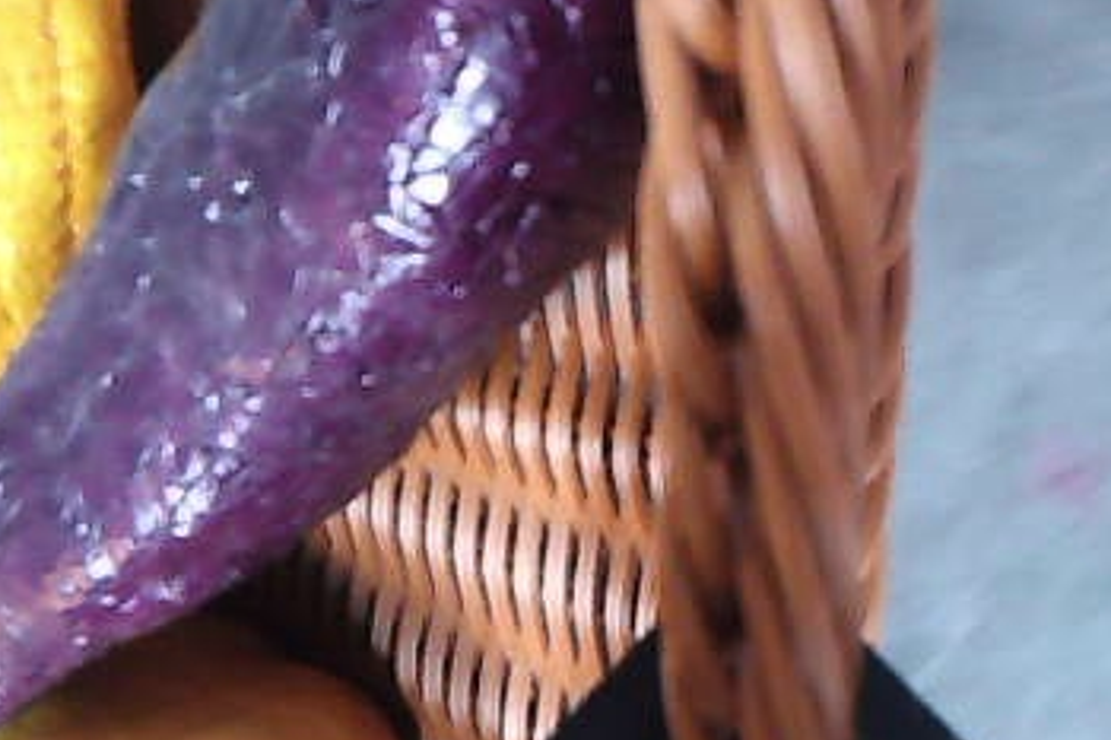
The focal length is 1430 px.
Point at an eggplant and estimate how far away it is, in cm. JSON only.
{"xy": [385, 141], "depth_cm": 11.8}
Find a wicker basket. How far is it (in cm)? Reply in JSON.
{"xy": [718, 370], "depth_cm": 9.4}
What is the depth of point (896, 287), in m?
0.10
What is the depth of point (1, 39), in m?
0.17
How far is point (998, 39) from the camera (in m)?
0.20
